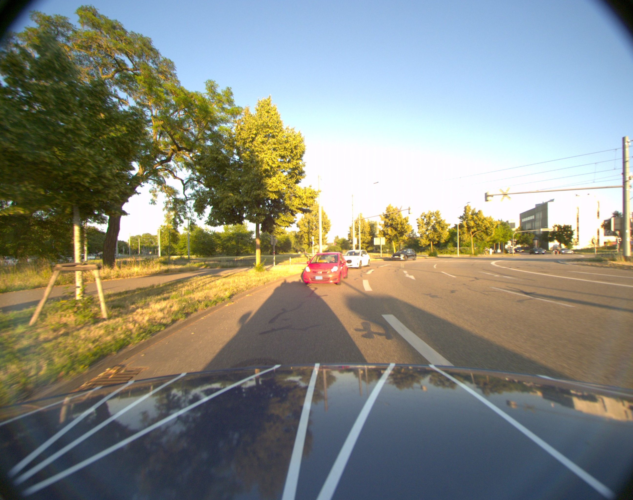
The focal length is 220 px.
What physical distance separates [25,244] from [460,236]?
5773 centimetres

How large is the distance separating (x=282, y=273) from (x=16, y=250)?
21796 mm

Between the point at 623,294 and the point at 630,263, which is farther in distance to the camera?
the point at 630,263

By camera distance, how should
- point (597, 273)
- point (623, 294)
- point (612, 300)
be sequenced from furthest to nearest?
point (597, 273)
point (623, 294)
point (612, 300)

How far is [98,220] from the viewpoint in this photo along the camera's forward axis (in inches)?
204

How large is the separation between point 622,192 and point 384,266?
16.8 metres

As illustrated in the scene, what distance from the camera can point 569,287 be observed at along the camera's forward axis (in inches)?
330

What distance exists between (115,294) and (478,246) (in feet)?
234

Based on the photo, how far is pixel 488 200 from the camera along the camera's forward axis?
20.1 meters

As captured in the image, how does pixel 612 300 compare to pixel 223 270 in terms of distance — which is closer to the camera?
pixel 612 300

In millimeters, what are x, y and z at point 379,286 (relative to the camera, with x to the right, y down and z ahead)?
(2737, 1521, 9782)

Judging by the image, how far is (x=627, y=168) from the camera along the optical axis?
15.2m

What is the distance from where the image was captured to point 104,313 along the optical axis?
5.95 metres

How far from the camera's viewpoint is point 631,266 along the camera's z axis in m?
13.6

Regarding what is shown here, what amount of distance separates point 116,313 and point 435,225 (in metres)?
45.7

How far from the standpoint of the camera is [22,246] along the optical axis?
1608 centimetres

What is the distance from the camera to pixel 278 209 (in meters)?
15.3

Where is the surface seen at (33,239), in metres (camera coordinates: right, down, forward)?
(-21.09, -0.96, 16.48)

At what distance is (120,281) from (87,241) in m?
10.5

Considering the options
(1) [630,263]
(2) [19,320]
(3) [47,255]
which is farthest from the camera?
(3) [47,255]

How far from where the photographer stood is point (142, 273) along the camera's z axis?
1389 centimetres

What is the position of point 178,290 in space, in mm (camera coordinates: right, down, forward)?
(-5810, 1587, 9265)
